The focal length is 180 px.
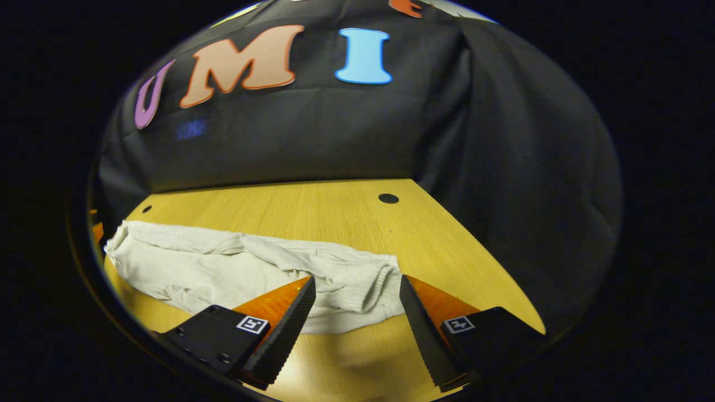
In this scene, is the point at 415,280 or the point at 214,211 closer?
the point at 415,280

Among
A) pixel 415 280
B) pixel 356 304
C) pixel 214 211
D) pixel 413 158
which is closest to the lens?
pixel 415 280

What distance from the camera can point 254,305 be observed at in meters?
0.082

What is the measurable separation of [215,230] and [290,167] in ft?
1.090

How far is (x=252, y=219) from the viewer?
0.345 meters

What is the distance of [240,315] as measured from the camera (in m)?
0.062

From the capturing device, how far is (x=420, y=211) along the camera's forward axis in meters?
0.445

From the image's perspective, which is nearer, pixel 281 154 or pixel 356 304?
pixel 356 304

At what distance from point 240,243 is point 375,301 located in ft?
0.783

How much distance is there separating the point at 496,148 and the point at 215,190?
0.979m

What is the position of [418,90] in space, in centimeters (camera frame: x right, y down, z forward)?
(19.3, -42.0, 43.8)

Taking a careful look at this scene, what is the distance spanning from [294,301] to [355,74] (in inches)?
22.50

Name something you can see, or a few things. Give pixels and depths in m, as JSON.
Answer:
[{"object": "trousers", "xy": [223, 268], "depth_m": 0.195}, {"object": "ribbed hem", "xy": [380, 287], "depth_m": 0.204}, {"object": "black cloth wall", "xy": [335, 134], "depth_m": 0.495}, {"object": "table", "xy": [313, 215], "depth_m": 0.386}]

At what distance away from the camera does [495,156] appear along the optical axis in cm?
46.8

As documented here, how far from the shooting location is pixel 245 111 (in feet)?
1.244

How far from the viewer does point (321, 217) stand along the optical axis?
15.00 inches

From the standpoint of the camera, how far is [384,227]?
1.199 ft

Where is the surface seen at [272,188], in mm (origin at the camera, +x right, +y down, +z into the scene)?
(-266, -60, 506)
